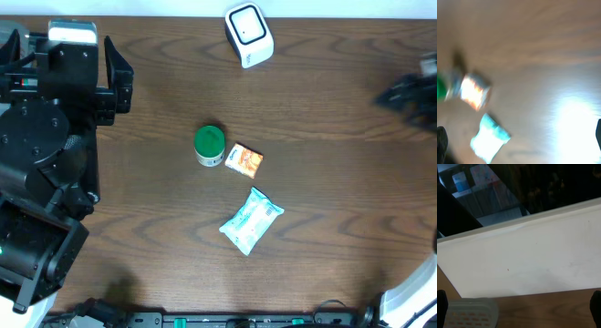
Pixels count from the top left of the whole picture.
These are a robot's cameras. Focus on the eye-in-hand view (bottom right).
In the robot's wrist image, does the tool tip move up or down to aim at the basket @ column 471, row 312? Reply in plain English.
Move the hand down.
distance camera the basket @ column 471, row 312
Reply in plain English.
Roughly 40.5 centimeters.
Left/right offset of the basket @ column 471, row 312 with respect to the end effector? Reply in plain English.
My estimate is 12.6 centimeters to the left.
